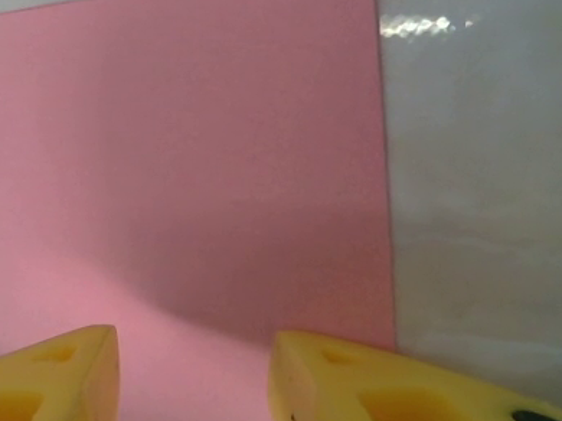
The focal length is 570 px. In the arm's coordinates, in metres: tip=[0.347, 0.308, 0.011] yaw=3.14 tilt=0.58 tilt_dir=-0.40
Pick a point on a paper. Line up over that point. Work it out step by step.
Paper: at (169, 173)
Where the gripper would land: (214, 340)
Offset right in the image ≈ -0.008 m
Offset up in the image ≈ 0.029 m
Image right, in the arm's axes = (cos(yaw), sin(yaw)) = (cos(3.14), sin(3.14)) = (-1.000, 0.002)
Image up, in the arm's axes = (-sin(yaw), cos(yaw)) = (-0.002, -1.000)
Move = offset right × image right + offset up × image up = -0.008 × (-1.000, 0.002) + 0.029 × (-0.002, -1.000) = (0.008, -0.029) m
Target = tip + move = (0.347, 0.308) + (0.008, -0.029) = (0.355, 0.279) m
Distance to move = √(0.008² + (-0.029)²) = 0.030 m
Lined up to begin with (within 0.02 m)? 0.030 ≥ 0.02, so no
